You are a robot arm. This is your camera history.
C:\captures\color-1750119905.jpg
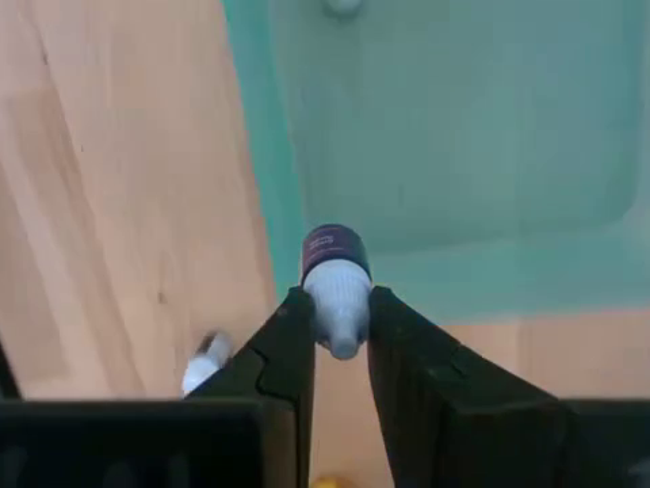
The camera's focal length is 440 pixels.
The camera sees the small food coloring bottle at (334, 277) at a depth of 10 centimeters.
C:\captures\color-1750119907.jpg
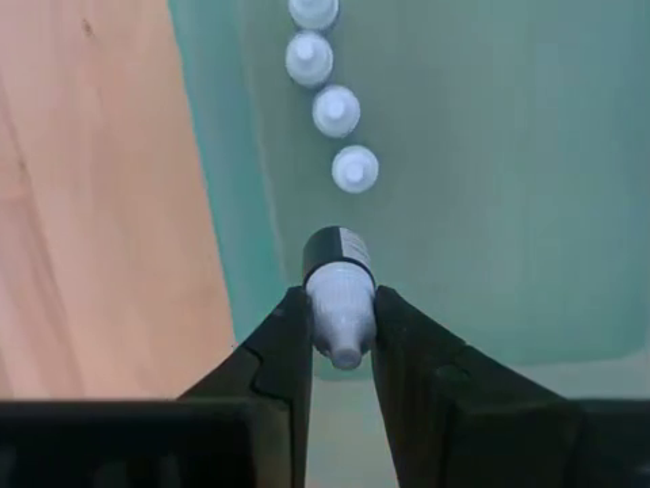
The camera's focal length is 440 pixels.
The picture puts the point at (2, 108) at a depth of 20 centimeters.
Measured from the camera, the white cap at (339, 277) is 10 centimeters away.
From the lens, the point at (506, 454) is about 5 centimeters away.
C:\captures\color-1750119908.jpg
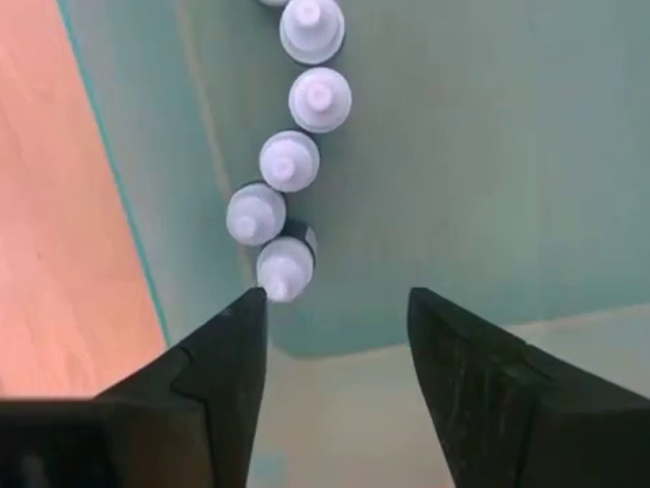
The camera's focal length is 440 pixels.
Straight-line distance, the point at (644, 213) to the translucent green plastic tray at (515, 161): 5 centimeters.
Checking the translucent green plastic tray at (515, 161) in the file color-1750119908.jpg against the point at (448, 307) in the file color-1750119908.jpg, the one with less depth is the point at (448, 307) in the file color-1750119908.jpg.
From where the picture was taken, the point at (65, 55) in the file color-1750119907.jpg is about 19 centimeters away.
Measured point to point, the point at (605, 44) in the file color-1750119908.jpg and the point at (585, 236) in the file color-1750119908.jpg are 7 centimeters apart.
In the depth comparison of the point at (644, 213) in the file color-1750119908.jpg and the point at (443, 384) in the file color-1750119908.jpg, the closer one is the point at (443, 384) in the file color-1750119908.jpg.
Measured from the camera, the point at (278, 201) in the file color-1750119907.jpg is 21 centimeters away.
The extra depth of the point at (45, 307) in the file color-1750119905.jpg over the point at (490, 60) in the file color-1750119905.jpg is 5 centimeters.
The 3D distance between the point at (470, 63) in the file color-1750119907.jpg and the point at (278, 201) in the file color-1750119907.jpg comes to 10 centimeters.
